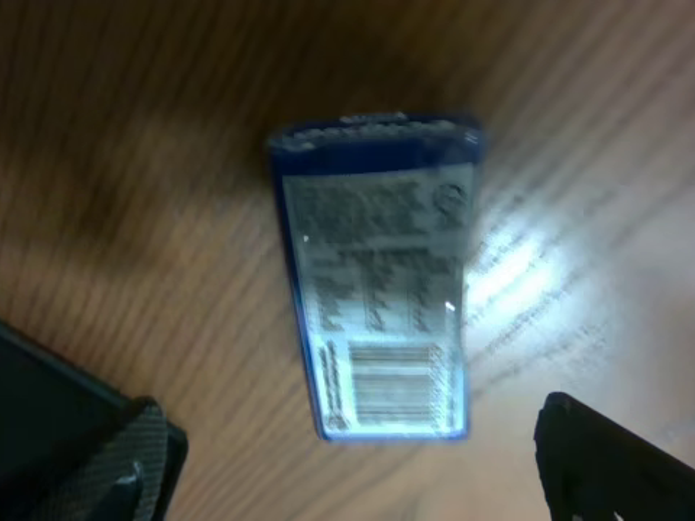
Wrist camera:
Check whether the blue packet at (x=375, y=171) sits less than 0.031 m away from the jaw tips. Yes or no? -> No
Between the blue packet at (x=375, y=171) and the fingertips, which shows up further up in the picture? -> The blue packet at (x=375, y=171)
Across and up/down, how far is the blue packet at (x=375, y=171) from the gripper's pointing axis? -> 0.005 m right, then 0.051 m up
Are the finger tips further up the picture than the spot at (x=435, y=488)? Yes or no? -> Yes
